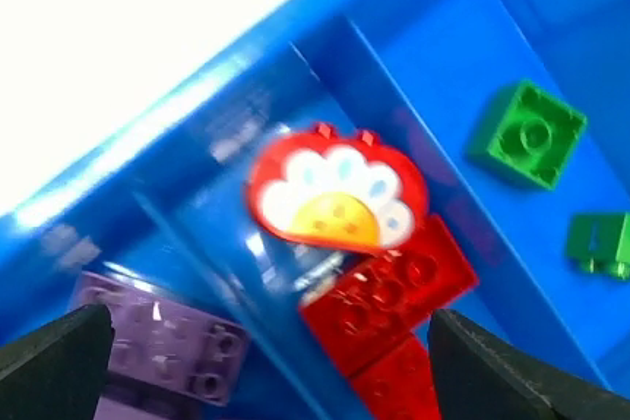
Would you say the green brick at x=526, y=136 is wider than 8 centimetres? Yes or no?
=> No.
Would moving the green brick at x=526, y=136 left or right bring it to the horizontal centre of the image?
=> Left.
